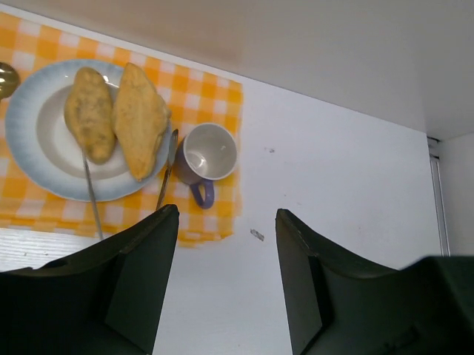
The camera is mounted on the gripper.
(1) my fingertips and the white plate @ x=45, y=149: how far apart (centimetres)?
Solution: around 34.0 centimetres
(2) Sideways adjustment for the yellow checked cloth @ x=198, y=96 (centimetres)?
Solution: left: 6.4 centimetres
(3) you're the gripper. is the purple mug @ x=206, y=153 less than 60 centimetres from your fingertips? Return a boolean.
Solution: true
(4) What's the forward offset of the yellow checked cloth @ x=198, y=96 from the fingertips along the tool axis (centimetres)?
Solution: around 34.9 centimetres
